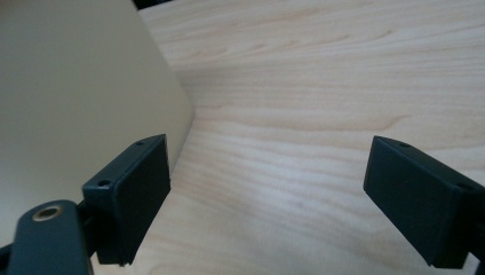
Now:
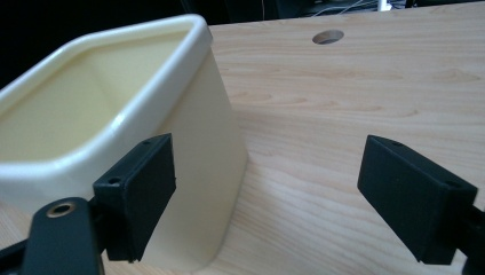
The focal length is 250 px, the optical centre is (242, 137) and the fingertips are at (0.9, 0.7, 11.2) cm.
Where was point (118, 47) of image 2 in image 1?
out of view
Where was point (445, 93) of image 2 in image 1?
[424, 6]
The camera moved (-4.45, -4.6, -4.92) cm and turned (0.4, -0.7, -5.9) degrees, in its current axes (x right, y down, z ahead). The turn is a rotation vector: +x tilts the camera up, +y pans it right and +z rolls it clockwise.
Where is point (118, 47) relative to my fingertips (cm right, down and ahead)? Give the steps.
Same point in image 1: out of view, so can't triangulate
Depth by eye: about 23.6 cm
Right of the camera = (x - centre x) * depth / focal length = (118 - 242) * 23.6 / 250 = -11.7 cm
Down from the camera = (y - centre y) * depth / focal length = (47 - 137) * 23.6 / 250 = -8.5 cm
From the fingertips = (right, down, depth) - fingertips = (-11.7, -8.5, 23.6) - (0.9, 0.7, 11.2) = (-12.6, -9.2, 12.4) cm
Between the fingers? no
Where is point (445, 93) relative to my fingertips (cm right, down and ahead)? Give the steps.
Same point in image 1: (424, 6)
Lens distortion: small
Without the rotation = (424, 6) rotated by (-0.4, 0.7, 5.9) degrees = (441, 27)
Shift in y = 27 - 93 = -66 px
Pixels from centre = 27 - 137 = -110 px
Depth = (focal length * move down - pixels from centre * move ahead) / shift = (250 * (-4.6) - (-110) * (-4.92)) / (-66) = (-1150 - 541.2) / (-66) = -1691.2 / (-66) = 25.6 cm
Right of the camera: about 21.1 cm
Down from the camera: about -4.5 cm
From the fingertips = (right, down, depth) - fingertips = (21.1, -4.5, 25.6) - (0.9, 0.7, 11.2) = (20.2, -5.2, 14.4) cm
Between the fingers? no
